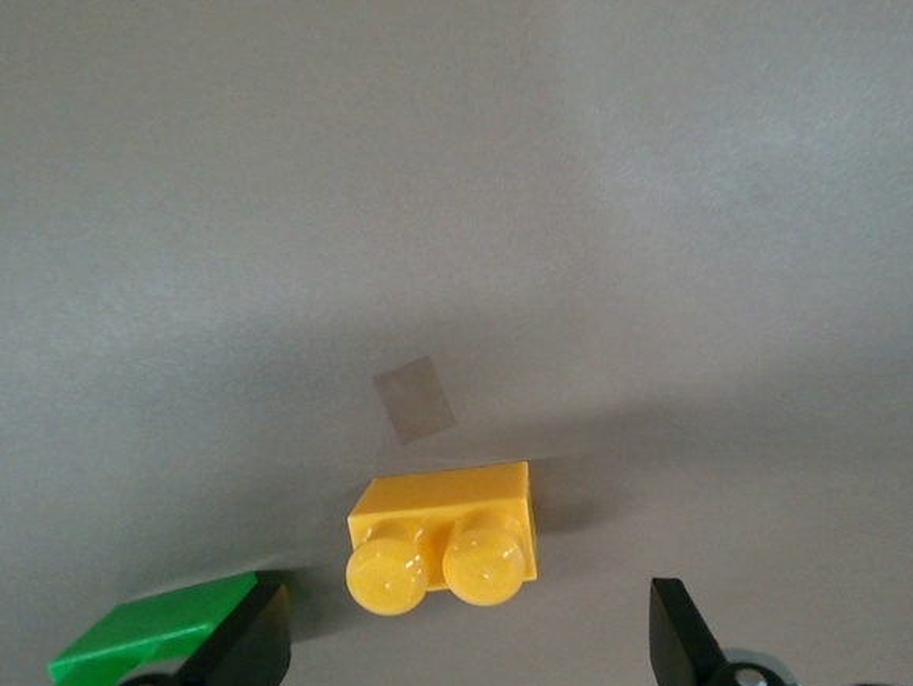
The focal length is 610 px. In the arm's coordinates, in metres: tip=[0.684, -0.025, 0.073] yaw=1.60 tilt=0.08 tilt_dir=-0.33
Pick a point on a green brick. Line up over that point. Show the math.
Green brick: pixel (152, 647)
Where the gripper would land: (480, 544)
Error right in the image ≈ -0.122 m
Error up in the image ≈ -0.048 m
Image right, in the arm's axes = (cos(yaw), sin(yaw)) = (cos(1.60), sin(1.60)) = (-0.029, 1.000)
Image up, in the arm's axes = (-sin(yaw), cos(yaw)) = (-1.000, -0.029)
Move = error right × image right + error up × image up = -0.122 × (-0.029, 1.000) + (-0.048) × (-1.000, -0.029) = (0.052, -0.121) m
New position = tip + move = (0.684, -0.025) + (0.052, -0.121) = (0.736, -0.146) m
Distance to move = √(0.052² + (-0.121)²) = 0.132 m
Already lined up (within 0.02 m)? 0.132 ≥ 0.02, so no
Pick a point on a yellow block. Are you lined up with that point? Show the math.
Yellow block: pixel (443, 541)
Where the gripper would land: (480, 544)
Error right in the image ≈ -0.014 m
Error up in the image ≈ -0.007 m
Image right, in the arm's axes = (cos(yaw), sin(yaw)) = (cos(1.60), sin(1.60)) = (-0.029, 1.000)
Image up, in the arm's axes = (-sin(yaw), cos(yaw)) = (-1.000, -0.029)
Move = error right × image right + error up × image up = -0.014 × (-0.029, 1.000) + (-0.007) × (-1.000, -0.029) = (0.007, -0.014) m
New position = tip + move = (0.684, -0.025) + (0.007, -0.014) = (0.691, -0.039) m
Distance to move = √(0.007² + (-0.014)²) = 0.016 m
Lined up (within 0.02 m)? 0.016 < 0.02, so yes
